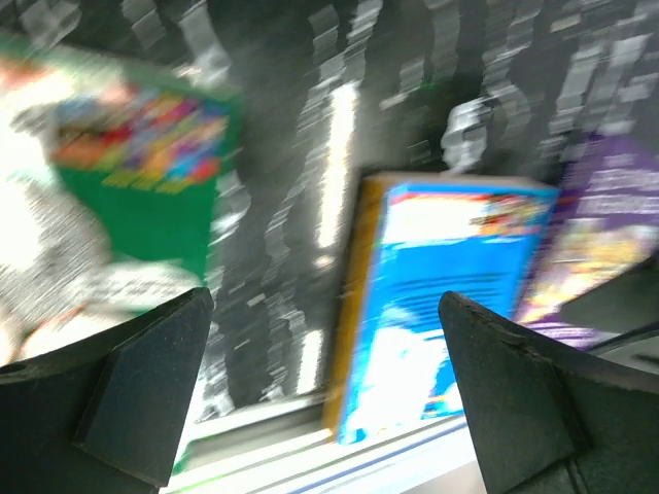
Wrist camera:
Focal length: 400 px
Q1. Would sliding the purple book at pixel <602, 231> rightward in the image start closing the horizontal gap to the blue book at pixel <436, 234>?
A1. no

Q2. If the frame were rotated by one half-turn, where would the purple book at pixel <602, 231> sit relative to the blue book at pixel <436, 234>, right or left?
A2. left

